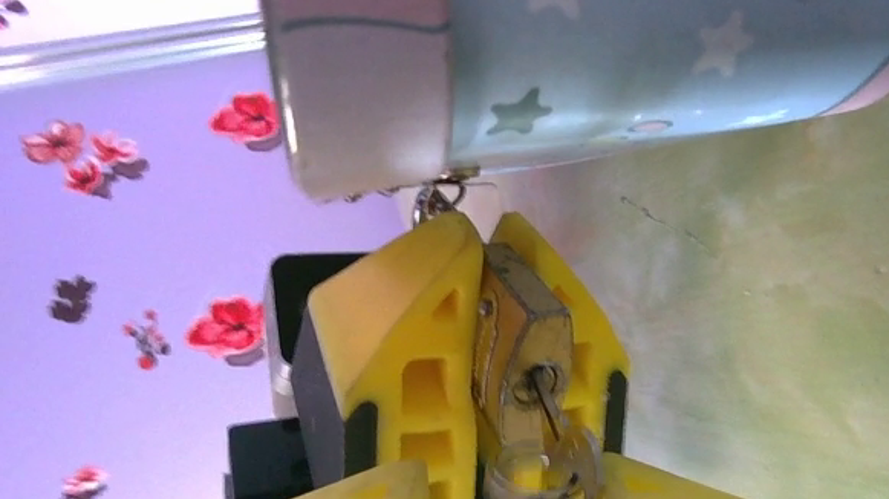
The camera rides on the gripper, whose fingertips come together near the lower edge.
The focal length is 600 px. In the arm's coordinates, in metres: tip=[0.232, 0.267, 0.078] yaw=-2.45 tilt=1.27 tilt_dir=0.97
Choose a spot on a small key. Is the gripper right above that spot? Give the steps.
Small key: pixel (553, 423)
Where the gripper would land: (854, 371)
Error right in the picture ≈ -0.008 m
Error up in the picture ≈ 0.001 m
Picture right, in the arm's axes = (cos(yaw), sin(yaw)) = (cos(-2.45), sin(-2.45)) = (-0.770, -0.638)
Picture up, in the arm's axes = (-sin(yaw), cos(yaw)) = (0.638, -0.770)
Move = error right × picture right + error up × picture up = -0.008 × (-0.770, -0.638) + 0.001 × (0.638, -0.770) = (0.007, 0.004) m
Goal = tip + move = (0.232, 0.267) + (0.007, 0.004) = (0.239, 0.271) m
Distance to move = √(0.007² + 0.004²) = 0.008 m
Lined up (within 0.02 m)? 0.008 < 0.02, so yes
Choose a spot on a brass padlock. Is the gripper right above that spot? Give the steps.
Brass padlock: pixel (525, 331)
Where the gripper would land: (854, 371)
Error right in the picture ≈ -0.016 m
Error up in the picture ≈ 0.016 m
Picture right, in the arm's axes = (cos(yaw), sin(yaw)) = (cos(-2.45), sin(-2.45)) = (-0.770, -0.638)
Picture up, in the arm's axes = (-sin(yaw), cos(yaw)) = (0.638, -0.770)
Move = error right × picture right + error up × picture up = -0.016 × (-0.770, -0.638) + 0.016 × (0.638, -0.770) = (0.023, -0.002) m
Goal = tip + move = (0.232, 0.267) + (0.023, -0.002) = (0.255, 0.265) m
Distance to move = √(0.023² + (-0.002)²) = 0.023 m
Lined up (within 0.02 m)? 0.023 ≥ 0.02, so no
